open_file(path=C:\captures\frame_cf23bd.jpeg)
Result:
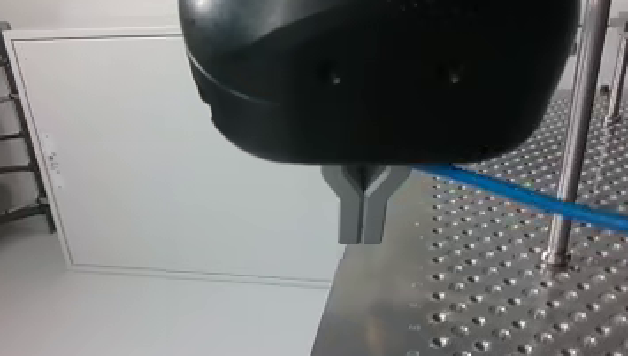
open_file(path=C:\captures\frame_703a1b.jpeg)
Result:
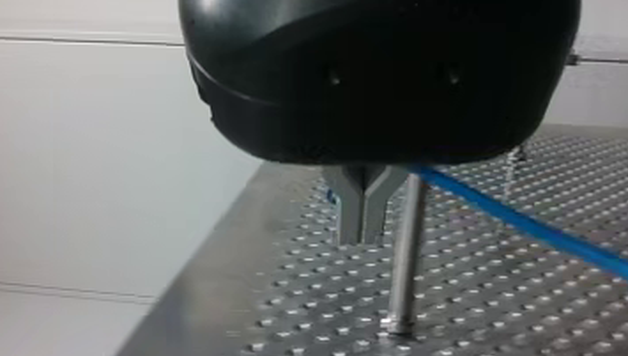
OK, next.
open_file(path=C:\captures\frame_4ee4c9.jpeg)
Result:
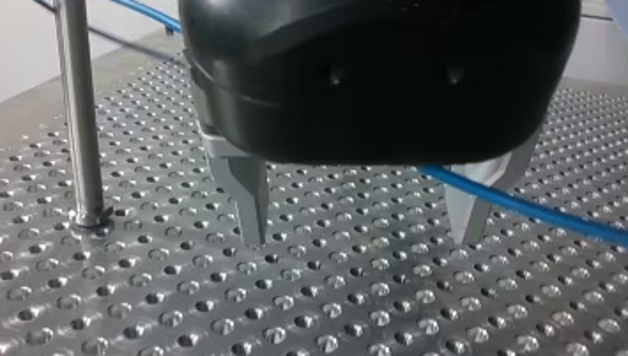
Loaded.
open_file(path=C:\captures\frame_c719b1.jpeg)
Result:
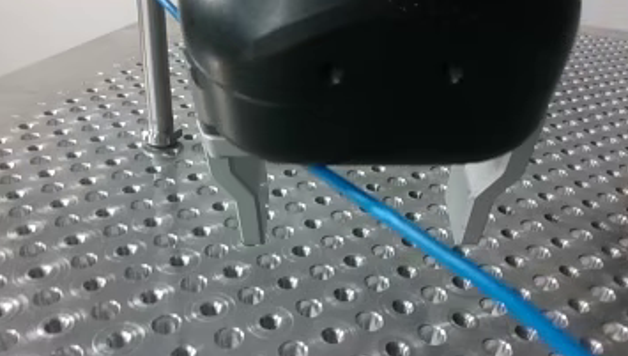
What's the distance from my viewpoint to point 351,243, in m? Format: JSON {"result_m": 0.21}
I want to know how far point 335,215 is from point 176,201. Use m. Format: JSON {"result_m": 0.07}
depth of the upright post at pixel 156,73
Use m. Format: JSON {"result_m": 0.26}
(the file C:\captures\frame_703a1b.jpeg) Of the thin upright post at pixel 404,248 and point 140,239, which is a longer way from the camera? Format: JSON {"result": "point 140,239"}
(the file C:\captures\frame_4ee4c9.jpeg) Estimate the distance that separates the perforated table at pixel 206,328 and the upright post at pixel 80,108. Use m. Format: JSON {"result_m": 0.11}
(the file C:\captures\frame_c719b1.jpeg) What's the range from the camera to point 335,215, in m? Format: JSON {"result_m": 0.23}
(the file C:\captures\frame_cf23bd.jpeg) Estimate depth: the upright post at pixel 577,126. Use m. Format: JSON {"result_m": 0.30}
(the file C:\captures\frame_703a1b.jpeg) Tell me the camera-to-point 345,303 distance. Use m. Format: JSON {"result_m": 0.29}
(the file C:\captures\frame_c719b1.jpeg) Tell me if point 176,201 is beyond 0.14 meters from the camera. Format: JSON {"result": true}
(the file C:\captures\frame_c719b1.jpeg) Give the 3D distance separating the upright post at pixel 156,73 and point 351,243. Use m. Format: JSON {"result_m": 0.12}
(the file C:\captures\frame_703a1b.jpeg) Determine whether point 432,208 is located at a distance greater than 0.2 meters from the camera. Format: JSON {"result": true}
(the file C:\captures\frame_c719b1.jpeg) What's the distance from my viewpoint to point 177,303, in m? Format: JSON {"result_m": 0.17}
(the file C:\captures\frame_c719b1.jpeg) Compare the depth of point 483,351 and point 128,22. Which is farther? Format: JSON {"result": "point 128,22"}
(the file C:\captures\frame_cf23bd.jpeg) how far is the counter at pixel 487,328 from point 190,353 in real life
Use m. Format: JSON {"result_m": 1.12}
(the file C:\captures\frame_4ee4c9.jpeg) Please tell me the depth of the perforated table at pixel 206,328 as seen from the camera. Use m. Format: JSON {"result_m": 0.20}
